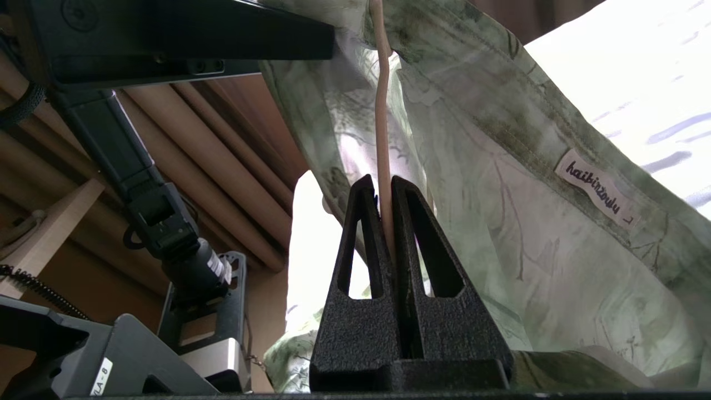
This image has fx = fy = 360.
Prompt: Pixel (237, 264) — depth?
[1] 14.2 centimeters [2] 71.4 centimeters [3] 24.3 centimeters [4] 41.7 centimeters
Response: [2] 71.4 centimeters

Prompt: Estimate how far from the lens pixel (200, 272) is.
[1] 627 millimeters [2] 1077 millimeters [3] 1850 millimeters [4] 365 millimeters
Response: [1] 627 millimeters

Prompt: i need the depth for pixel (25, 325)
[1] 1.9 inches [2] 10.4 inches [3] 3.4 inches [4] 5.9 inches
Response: [2] 10.4 inches

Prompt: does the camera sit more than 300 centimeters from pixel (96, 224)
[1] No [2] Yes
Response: [1] No

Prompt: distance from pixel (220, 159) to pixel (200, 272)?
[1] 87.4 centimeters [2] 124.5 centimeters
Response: [1] 87.4 centimeters

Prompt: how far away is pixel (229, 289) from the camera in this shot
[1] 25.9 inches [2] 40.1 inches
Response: [1] 25.9 inches

